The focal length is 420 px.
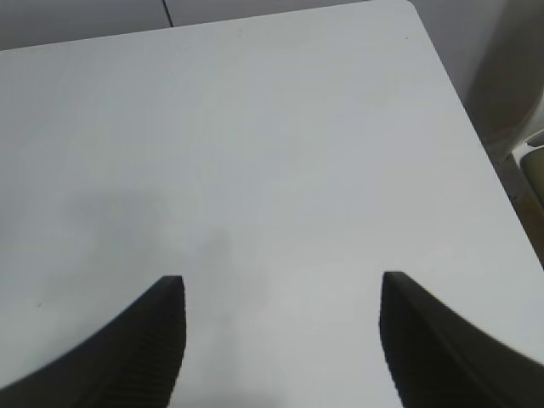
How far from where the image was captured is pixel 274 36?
0.620 m

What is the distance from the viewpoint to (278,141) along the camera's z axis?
0.500 m

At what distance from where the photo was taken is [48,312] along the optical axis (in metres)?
0.390

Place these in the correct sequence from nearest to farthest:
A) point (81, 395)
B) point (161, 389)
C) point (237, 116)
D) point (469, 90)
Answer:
point (81, 395), point (161, 389), point (237, 116), point (469, 90)

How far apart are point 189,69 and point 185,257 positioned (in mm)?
286

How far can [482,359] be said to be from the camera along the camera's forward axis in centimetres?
7.4

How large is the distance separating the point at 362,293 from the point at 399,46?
1.218 ft

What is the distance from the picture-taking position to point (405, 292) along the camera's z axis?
0.102 metres

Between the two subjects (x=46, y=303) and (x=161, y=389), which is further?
(x=46, y=303)

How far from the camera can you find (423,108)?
1.714 ft

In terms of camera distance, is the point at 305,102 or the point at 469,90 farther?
the point at 469,90

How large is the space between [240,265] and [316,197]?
10.9cm

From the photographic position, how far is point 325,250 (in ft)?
1.361

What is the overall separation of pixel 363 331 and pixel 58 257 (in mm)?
299

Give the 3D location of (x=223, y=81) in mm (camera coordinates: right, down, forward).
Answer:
(-64, -144, 567)

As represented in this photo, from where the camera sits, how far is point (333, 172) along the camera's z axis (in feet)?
1.543

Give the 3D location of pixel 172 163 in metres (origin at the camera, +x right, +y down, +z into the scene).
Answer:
(-0.114, -0.029, 0.486)

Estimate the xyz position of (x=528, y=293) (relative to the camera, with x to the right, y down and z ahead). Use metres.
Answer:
(0.228, 0.093, 0.382)

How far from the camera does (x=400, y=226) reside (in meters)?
0.427

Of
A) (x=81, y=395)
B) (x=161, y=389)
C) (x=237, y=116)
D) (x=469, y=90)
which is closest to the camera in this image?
(x=81, y=395)

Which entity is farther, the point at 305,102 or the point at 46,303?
the point at 305,102

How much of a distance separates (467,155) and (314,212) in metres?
0.188

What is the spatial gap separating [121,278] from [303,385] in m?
0.193
